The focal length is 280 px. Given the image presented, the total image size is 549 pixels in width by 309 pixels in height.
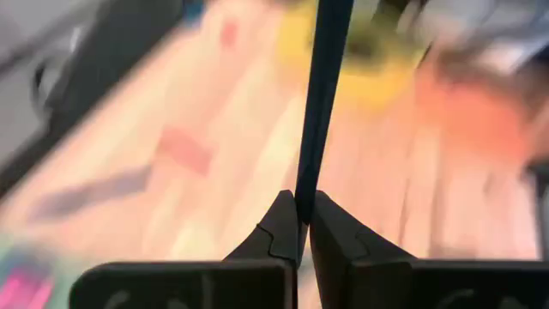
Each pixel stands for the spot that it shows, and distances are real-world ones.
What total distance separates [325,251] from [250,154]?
1.180 ft

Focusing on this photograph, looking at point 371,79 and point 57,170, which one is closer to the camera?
point 57,170

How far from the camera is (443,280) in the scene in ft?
0.116

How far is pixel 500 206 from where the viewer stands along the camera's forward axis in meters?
0.475

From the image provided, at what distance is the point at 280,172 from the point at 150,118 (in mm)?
216

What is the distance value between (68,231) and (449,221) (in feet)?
1.770

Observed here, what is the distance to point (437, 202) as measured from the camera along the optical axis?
1.487 feet

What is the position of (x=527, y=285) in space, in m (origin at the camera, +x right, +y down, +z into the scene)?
(0.032, 0.017, 0.036)

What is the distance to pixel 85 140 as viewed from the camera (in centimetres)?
38.9

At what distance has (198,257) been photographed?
0.345m

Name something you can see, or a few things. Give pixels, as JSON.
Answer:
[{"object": "dark blue pen", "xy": [322, 94]}]

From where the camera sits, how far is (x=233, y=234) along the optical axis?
1.204ft

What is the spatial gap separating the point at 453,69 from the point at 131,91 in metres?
0.657

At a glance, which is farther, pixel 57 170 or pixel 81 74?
pixel 81 74

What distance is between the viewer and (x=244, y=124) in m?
0.455

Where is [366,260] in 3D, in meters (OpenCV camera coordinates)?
(0.018, 0.021, 0.056)

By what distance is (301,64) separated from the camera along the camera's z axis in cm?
54.5

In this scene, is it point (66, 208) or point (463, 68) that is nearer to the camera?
point (66, 208)
